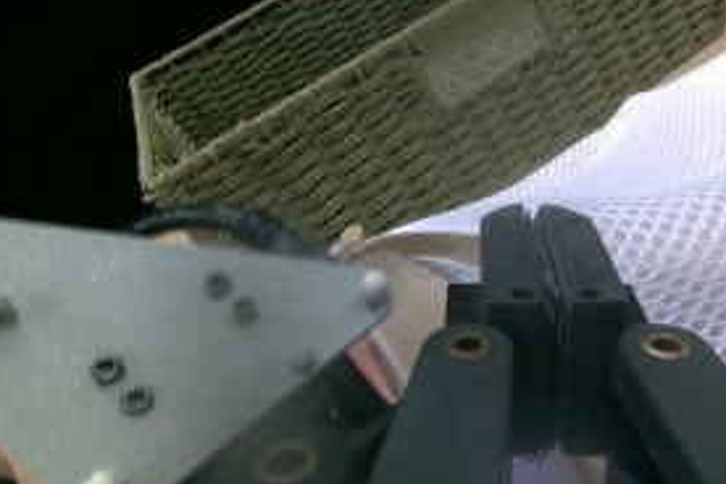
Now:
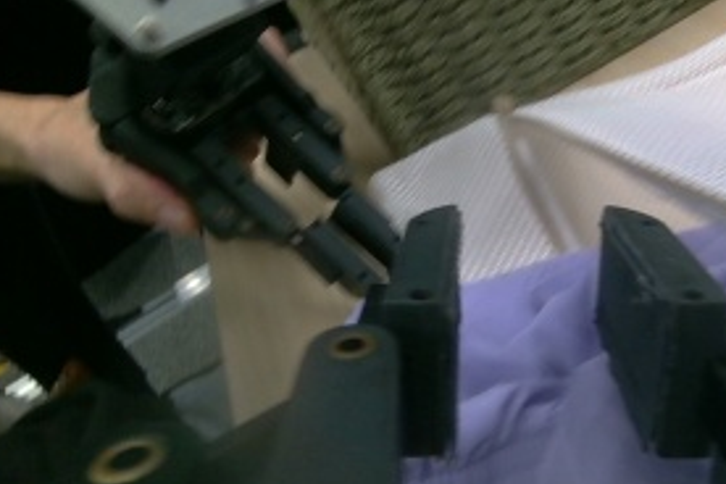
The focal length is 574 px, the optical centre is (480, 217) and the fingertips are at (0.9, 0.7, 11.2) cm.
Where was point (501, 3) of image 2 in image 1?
[358, 179]
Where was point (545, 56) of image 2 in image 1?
[411, 217]
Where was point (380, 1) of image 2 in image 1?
[235, 197]
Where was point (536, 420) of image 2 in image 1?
out of view
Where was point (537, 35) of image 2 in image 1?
[401, 201]
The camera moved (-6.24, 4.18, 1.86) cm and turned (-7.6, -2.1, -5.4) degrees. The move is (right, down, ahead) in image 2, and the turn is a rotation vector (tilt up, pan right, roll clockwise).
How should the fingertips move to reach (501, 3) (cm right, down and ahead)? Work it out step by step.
Same point in image 1: (358, 179)
Lens distortion: small
Corrected for the turn = (358, 179) rotated by (7.6, 2.1, 5.4) degrees = (385, 91)
Parallax in x = 385 − 501 = -116 px
Pixels from centre = 385 − 480 = -95 px
Depth = (focal length × move right − pixels from centre × move ahead) ÷ parallax = (574 × (-6.24) − (-95) × 1.86) ÷ (-116) = (-3581.76 − (-176.7)) ÷ (-116) = -3405.06 ÷ (-116) = 29.4 cm
Right of the camera = (x − centre x) × depth ÷ focal length = (501 − 480) × 29.4 ÷ 574 = 1.1 cm
Down from the camera = (y − centre y) × depth ÷ focal length = (3 − 217) × 29.4 ÷ 574 = -11.0 cm
Offset = (right, down, depth) − fingertips = (1.1, -11.0, 29.4) − (0.9, 0.7, 11.2) = (0.2, -11.7, 18.2) cm
Would the fingertips close on that exact spot? no
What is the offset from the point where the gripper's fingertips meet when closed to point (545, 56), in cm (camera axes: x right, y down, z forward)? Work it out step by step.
Same point in image 1: (411, 217)
Lens distortion: small
Corrected for the turn = (411, 217) rotated by (7.6, 2.1, 5.4) degrees = (436, 135)
Parallax in x = 436 − 545 = -109 px
Pixels from centre = 436 − 480 = -44 px
Depth = (focal length × move right − pixels from centre × move ahead) ÷ parallax = (574 × (-6.24) − (-44) × 1.86) ÷ (-109) = (-3581.76 − (-81.84)) ÷ (-109) = -3499.92 ÷ (-109) = 32.1 cm
Right of the camera = (x − centre x) × depth ÷ focal length = (545 − 480) × 32.1 ÷ 574 = 3.6 cm
Down from the camera = (y − centre y) × depth ÷ focal length = (56 − 217) × 32.1 ÷ 574 = -9.0 cm
Offset = (right, down, depth) − fingertips = (3.6, -9.0, 32.1) − (0.9, 0.7, 11.2) = (2.7, -9.7, 20.9) cm
Would the fingertips close on that exact spot? no
